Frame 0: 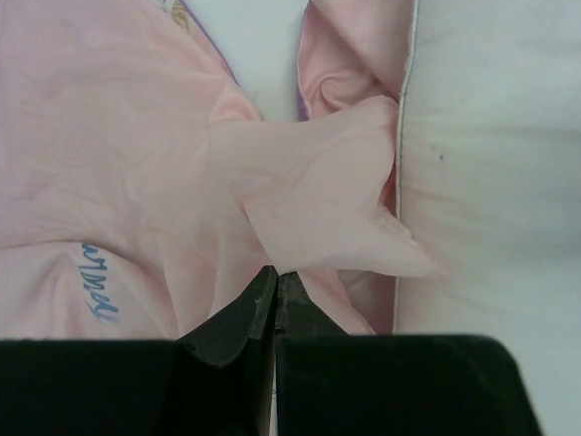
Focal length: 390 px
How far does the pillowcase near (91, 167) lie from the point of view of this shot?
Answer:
Depth: 13.7 in.
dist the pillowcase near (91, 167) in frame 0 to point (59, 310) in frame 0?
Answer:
That's roughly 5.5 in.
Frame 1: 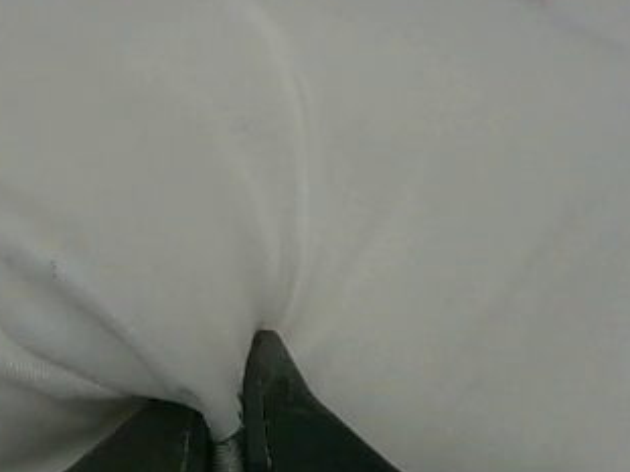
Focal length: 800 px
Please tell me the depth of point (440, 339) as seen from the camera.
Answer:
That's 11.0 in.
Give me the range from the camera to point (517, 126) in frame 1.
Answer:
The camera is 12.4 in from point (517, 126) in frame 1.
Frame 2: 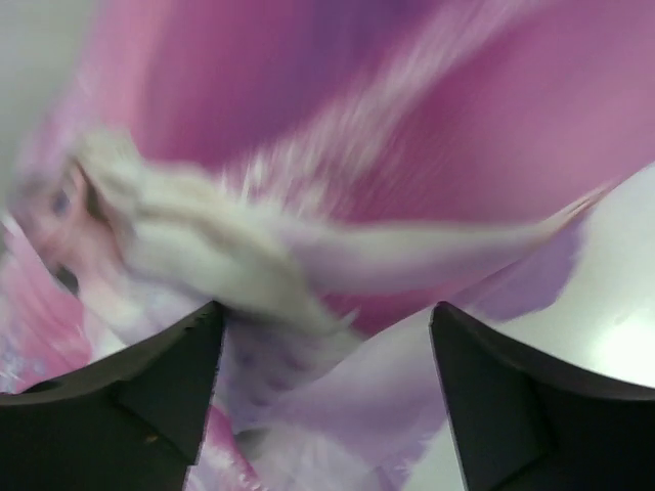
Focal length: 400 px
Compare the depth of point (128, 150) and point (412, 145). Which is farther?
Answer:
The farther one is point (128, 150).
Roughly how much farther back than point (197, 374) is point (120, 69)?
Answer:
Point (120, 69) is 3.1 in farther back.
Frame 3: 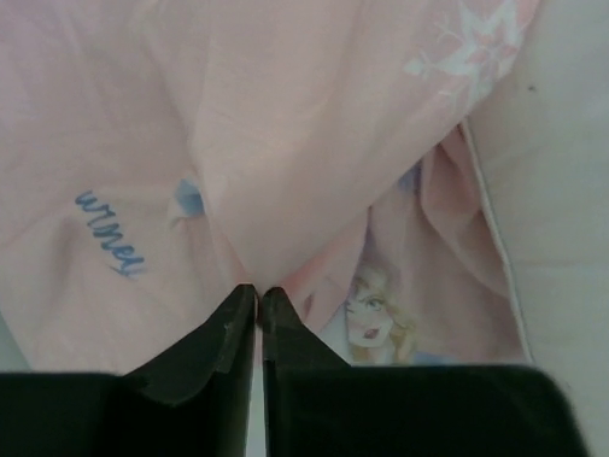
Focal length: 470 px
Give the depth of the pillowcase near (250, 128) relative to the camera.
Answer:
That's 6.4 in.
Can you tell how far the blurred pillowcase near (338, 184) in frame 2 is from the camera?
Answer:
The camera is 5.9 in from the blurred pillowcase near (338, 184) in frame 2.
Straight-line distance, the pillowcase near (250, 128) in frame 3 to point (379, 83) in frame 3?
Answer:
Roughly 1.8 in.
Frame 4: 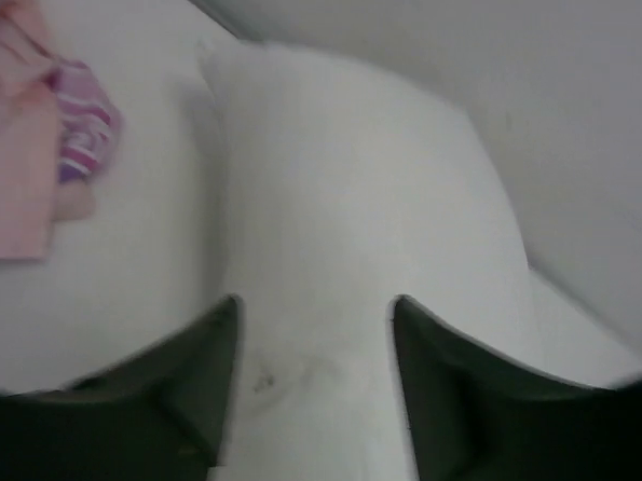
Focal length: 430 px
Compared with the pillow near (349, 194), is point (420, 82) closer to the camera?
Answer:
no
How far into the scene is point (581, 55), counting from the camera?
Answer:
15.8 in, roughly.
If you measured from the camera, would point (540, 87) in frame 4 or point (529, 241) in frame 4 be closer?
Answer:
The nearer one is point (540, 87) in frame 4.
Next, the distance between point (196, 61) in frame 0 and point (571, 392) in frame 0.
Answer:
approx 12.5 in
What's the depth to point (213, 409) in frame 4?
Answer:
Its depth is about 4.2 in.
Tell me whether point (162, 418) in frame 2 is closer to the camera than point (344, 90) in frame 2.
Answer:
yes
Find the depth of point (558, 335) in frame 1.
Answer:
Roughly 11.0 in from the viewpoint.
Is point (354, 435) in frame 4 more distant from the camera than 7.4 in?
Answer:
yes
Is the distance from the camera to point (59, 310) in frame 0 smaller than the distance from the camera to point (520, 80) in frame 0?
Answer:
no
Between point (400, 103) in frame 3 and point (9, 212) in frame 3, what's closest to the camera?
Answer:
Point (400, 103) in frame 3 sits closer.
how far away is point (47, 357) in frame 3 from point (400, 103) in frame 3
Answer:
15.9 in
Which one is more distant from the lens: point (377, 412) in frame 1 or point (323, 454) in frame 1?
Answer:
I'd go with point (377, 412) in frame 1.
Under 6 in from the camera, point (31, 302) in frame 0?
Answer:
no
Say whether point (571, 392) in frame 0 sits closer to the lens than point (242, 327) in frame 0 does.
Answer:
no
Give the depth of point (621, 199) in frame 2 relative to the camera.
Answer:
It's roughly 9.5 in from the lens.
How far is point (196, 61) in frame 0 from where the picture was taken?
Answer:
Estimated at 12.3 in.
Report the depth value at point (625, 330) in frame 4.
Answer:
Point (625, 330) in frame 4 sits about 21.5 in away.
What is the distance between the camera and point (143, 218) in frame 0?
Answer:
13.1 in, roughly.
